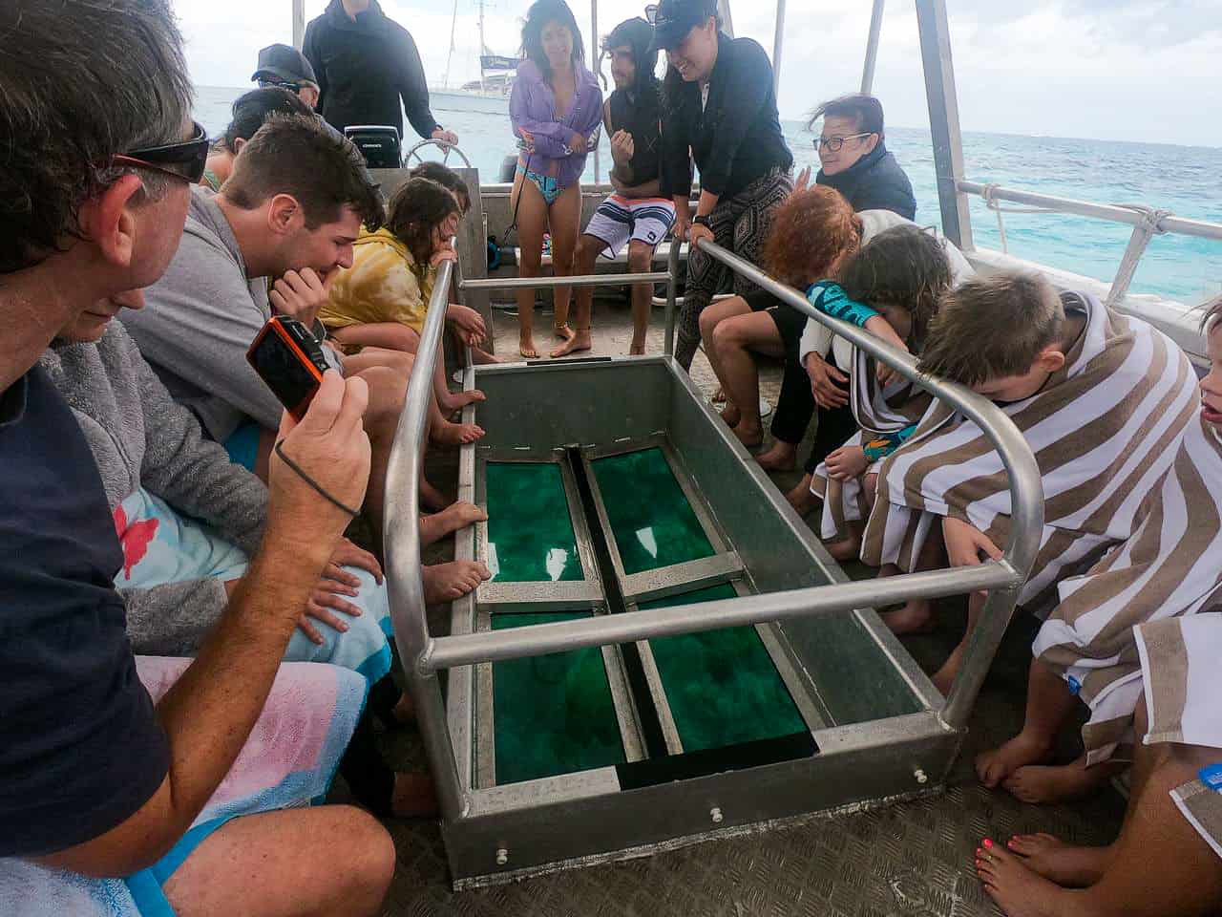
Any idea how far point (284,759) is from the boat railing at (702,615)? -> Roughly 2.1 ft in a straight line.
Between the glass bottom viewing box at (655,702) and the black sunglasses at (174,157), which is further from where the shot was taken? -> The glass bottom viewing box is more distant.
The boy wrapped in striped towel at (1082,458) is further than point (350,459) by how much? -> Just about 1.9 ft.
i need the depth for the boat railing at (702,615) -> That's 3.6 ft.
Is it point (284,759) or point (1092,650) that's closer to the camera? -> Point (284,759) is closest.
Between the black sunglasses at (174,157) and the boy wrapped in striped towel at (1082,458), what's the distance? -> About 5.6 ft.
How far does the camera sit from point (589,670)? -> 6.6 ft or so.
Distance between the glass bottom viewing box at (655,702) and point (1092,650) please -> That's roughly 3.1 ft.
